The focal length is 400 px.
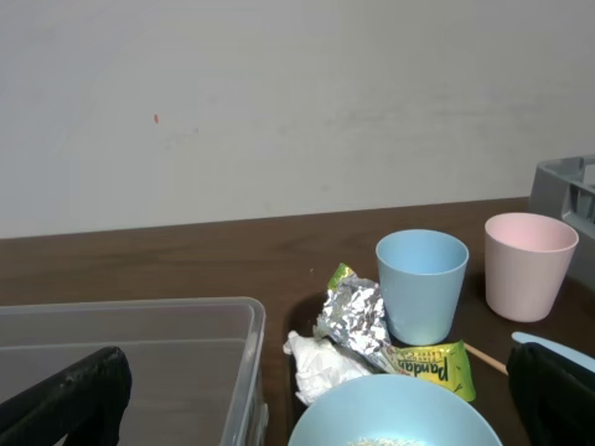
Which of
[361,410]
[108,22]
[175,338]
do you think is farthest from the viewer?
[108,22]

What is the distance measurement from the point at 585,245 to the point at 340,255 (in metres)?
0.266

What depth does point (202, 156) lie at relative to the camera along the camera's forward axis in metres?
0.602

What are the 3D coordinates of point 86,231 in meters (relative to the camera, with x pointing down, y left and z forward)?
(0.013, 0.336, 0.658)

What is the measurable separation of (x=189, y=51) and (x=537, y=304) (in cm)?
50.7

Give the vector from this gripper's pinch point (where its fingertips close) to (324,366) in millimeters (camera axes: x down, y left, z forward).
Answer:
(74, -16, 206)

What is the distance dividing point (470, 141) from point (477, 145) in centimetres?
1.4

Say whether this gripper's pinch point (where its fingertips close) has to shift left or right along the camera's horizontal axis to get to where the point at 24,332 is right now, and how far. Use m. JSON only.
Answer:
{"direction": "left", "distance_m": 0.199}

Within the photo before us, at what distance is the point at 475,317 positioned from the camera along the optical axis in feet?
1.221

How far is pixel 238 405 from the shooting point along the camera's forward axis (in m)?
0.198

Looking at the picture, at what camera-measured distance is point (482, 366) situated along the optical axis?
0.317m

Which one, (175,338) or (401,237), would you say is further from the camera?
(401,237)

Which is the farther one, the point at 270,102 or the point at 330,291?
the point at 270,102

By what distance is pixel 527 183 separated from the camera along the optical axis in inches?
23.94

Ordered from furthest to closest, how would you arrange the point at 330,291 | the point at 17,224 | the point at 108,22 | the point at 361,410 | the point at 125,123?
the point at 17,224
the point at 125,123
the point at 108,22
the point at 330,291
the point at 361,410

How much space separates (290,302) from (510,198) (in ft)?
1.348

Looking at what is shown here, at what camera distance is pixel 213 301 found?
11.05 inches

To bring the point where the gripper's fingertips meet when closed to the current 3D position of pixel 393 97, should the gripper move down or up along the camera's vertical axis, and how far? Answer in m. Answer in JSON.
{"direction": "up", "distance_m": 0.210}

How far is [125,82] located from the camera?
0.560m

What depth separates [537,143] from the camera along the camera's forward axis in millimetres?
580

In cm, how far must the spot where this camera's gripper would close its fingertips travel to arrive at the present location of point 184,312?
20.8

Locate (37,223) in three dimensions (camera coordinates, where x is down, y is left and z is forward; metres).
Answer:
(0.001, 0.408, 0.653)

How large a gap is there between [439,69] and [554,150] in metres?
0.223

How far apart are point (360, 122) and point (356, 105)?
24 mm

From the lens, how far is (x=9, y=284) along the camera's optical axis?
0.527 m

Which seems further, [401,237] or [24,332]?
[401,237]

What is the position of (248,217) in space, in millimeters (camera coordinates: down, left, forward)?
(-9, 76, 641)
